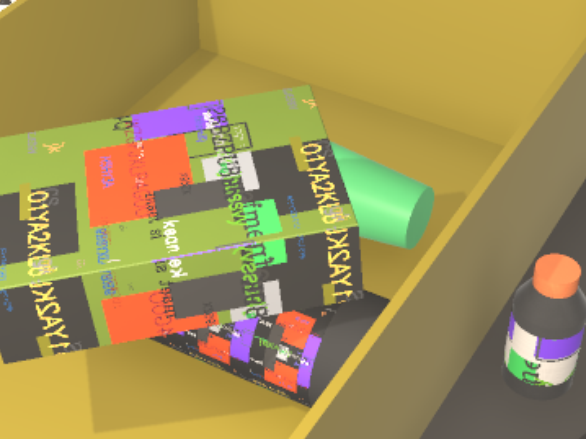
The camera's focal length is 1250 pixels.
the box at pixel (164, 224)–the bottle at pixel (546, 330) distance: 265 mm
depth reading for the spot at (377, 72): 1124 mm
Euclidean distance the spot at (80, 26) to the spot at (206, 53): 202 mm
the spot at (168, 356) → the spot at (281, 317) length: 122 mm
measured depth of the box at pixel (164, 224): 772 mm
